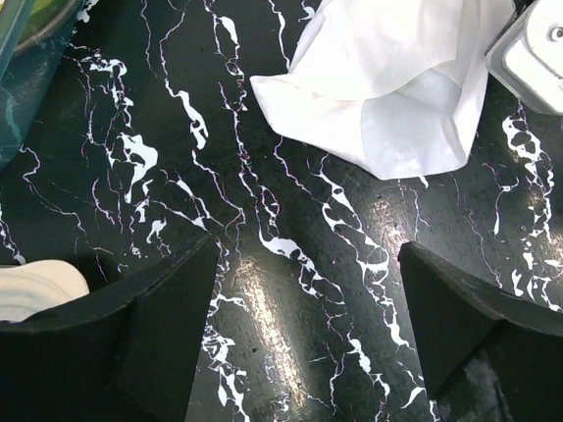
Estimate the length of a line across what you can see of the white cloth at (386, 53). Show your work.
True span ≈ 15.5 cm
Edge pixels: (306, 28), (486, 84)
Span in pixels = sqrt((486 - 306)^2 + (84 - 28)^2) = 189 px
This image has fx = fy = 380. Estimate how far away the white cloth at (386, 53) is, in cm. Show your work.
Depth = focal length * true span / span in pixels = 380 * 15.5 / 189 = 31.2 cm
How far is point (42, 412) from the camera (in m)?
0.058
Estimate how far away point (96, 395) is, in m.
0.067
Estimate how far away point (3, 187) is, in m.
0.313
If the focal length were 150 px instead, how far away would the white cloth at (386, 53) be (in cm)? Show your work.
Depth = focal length * true span / span in pixels = 150 * 15.5 / 189 = 12.3 cm
